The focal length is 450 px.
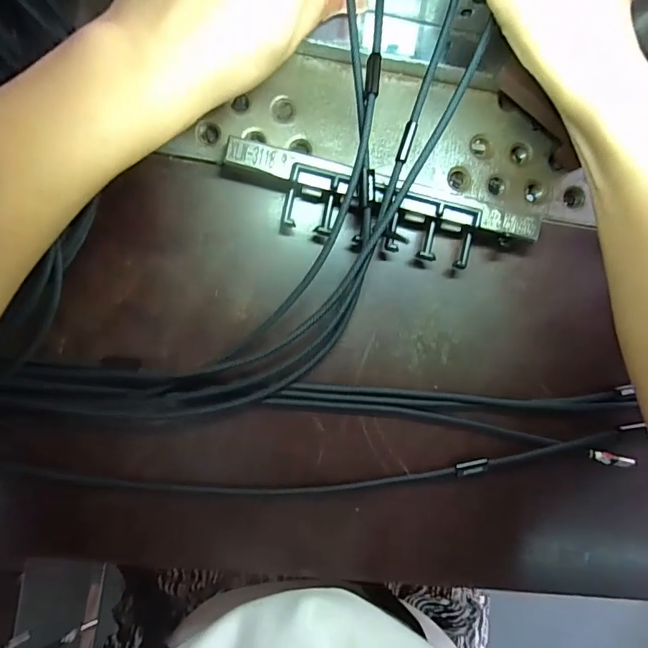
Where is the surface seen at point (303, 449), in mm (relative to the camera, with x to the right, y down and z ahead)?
(-12, 74, 266)

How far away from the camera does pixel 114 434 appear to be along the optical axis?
25.6 centimetres

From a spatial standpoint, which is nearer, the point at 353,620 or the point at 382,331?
the point at 353,620

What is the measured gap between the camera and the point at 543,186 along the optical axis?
0.914ft

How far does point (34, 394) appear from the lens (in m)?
0.246

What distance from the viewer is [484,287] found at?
0.275 metres

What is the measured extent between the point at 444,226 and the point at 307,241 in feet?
0.258

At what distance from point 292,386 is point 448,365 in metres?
0.094

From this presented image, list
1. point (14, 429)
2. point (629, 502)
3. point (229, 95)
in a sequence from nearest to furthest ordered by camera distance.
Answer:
point (229, 95), point (14, 429), point (629, 502)

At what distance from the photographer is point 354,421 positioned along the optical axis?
267mm

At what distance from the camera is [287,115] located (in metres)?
0.260

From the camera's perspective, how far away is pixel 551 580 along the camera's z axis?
28.8 centimetres

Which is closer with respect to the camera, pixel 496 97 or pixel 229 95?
pixel 229 95

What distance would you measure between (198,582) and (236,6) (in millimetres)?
422

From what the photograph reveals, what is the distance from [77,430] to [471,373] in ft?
0.753

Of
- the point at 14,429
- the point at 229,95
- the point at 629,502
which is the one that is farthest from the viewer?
the point at 629,502

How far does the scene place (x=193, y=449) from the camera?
0.263 m

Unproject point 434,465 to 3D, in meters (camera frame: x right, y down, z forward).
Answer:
(0.067, 0.085, 0.273)

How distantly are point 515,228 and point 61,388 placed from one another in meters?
0.265

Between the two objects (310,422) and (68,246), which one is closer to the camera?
(68,246)

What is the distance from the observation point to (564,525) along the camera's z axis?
293 millimetres

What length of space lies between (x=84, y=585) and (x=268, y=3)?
0.922 meters

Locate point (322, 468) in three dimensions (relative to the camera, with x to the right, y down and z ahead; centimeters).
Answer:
(-0.1, 8.5, 26.7)
